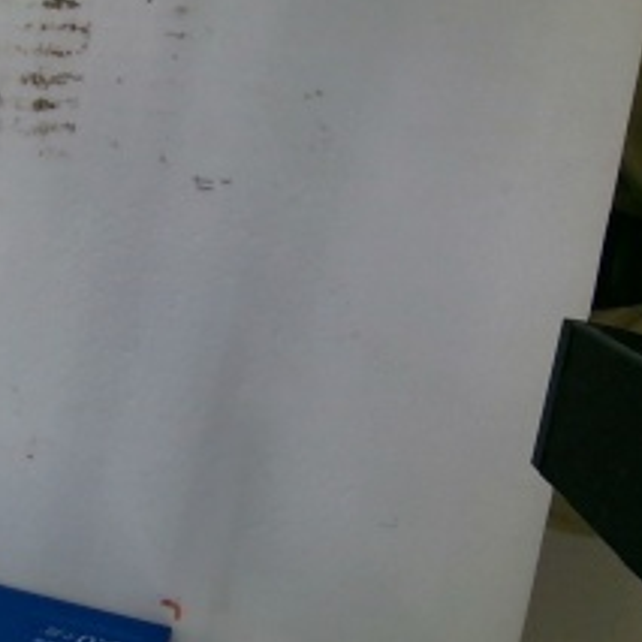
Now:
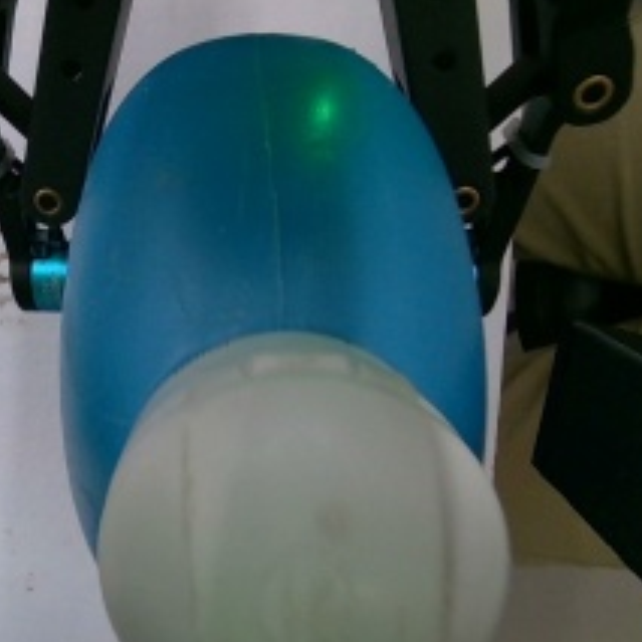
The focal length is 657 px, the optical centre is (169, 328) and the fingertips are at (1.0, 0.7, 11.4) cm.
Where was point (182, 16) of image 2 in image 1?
out of view
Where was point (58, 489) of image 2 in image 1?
[75, 347]
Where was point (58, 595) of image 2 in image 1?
[59, 467]
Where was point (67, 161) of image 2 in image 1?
out of view
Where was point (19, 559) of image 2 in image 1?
[23, 421]
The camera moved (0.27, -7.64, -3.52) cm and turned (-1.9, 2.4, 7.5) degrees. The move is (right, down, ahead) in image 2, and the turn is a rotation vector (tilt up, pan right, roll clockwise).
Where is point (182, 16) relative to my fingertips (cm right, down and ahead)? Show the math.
In image 1: out of view, so can't triangulate
Depth by eye ≈ 30.1 cm
Right of the camera = (x - centre x) * depth / focal length = (182 - 169) * 30.1 / 657 = 0.6 cm
Down from the camera = (y - centre y) * depth / focal length = (16 - 328) * 30.1 / 657 = -14.3 cm
From the fingertips = (right, down, depth) - fingertips = (0.6, -14.3, 30.1) - (1.0, 0.7, 11.4) = (-0.4, -15.0, 18.7) cm
Is that point where the fingertips would close? no
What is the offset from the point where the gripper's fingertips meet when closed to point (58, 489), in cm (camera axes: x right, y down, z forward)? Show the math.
In image 1: (75, 347)
Lens distortion: small
Without the rotation = (75, 347) rotated by (1.9, -2.4, -7.5) degrees = (49, 339)
Parallax in y = 339 - 489 = -150 px
Pixels from centre = 339 - 328 = 11 px
Depth = (focal length * move down - pixels from centre * move ahead) / parallax = (657 * (-7.64) - 11 * (-3.52)) / (-150) = (-5019.48 - (-38.72)) / (-150) = -4980.76 / (-150) = 33.2 cm
Right of the camera = (x - centre x) * depth / focal length = (58 - 169) * 33.2 / 657 = -5.6 cm
Down from the camera = (y - centre y) * depth / focal length = (489 - 328) * 33.2 / 657 = 8.1 cm
From the fingertips = (right, down, depth) - fingertips = (-5.6, 8.1, 33.2) - (1.0, 0.7, 11.4) = (-6.6, 7.4, 21.8) cm
Is that point where the fingertips would close? no
